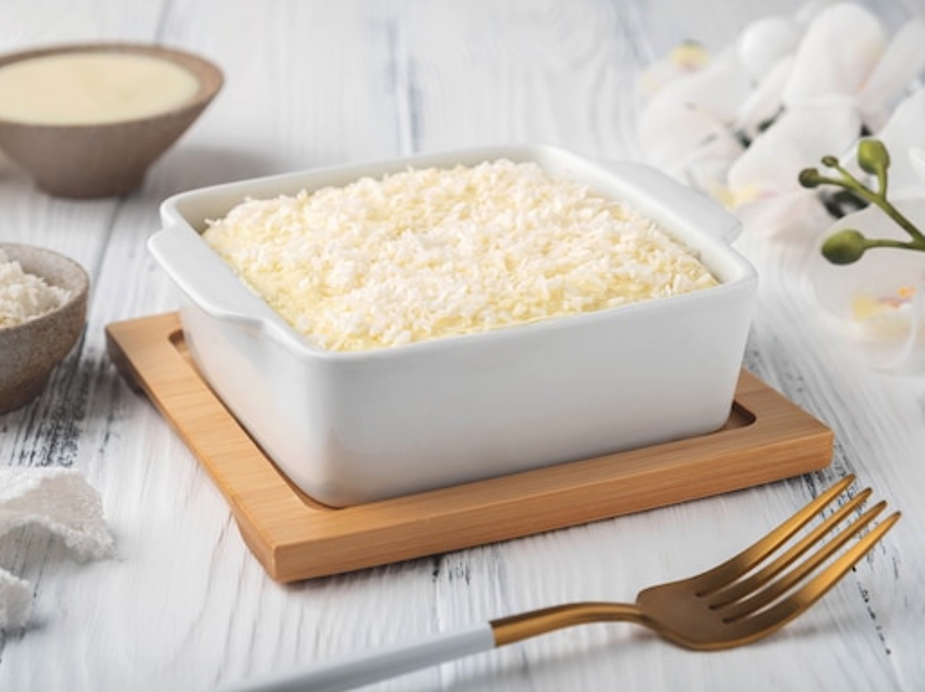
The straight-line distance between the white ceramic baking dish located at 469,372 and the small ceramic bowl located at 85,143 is 28.4cm.
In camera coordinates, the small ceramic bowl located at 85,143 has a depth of 84.7cm.
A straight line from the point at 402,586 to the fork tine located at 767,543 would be 9.9cm long.
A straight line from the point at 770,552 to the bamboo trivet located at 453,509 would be 8.6cm long.
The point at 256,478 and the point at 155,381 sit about 7.4cm from each other.
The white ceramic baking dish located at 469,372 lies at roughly 60.9cm from the camera.
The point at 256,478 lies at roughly 63.0cm from the camera.
